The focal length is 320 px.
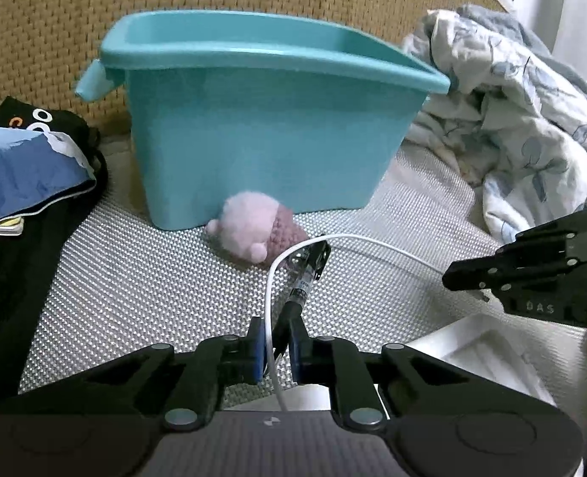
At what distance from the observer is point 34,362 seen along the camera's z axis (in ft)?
0.464

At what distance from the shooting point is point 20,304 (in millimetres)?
150

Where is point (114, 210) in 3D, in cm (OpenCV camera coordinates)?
(-16.4, -2.7, 25.8)

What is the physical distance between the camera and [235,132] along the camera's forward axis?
200 millimetres

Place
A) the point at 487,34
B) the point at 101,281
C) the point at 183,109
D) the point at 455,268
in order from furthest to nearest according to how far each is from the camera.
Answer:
the point at 487,34 > the point at 455,268 > the point at 101,281 > the point at 183,109

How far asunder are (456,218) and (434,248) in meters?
0.056

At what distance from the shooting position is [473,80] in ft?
1.051

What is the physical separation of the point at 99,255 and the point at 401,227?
0.282 meters

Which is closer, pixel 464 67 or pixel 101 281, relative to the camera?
pixel 101 281

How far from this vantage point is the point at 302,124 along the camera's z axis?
0.214 metres

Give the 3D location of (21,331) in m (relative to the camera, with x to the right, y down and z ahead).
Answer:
(-0.174, 0.059, 0.141)

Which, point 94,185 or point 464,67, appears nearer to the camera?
point 94,185

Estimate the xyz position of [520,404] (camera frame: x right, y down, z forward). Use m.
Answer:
(0.055, 0.039, 0.053)

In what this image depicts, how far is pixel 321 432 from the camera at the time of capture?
0.055 meters

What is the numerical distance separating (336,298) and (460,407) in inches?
6.86

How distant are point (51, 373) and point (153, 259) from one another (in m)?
0.116

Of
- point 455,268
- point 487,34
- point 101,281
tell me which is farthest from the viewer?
point 487,34

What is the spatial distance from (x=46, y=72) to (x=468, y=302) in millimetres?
554

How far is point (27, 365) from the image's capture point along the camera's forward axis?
13.8 centimetres

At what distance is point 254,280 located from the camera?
0.755ft

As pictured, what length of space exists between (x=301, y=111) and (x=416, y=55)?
29.8 cm

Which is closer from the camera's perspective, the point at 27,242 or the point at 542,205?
the point at 27,242

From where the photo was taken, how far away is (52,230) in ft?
0.653
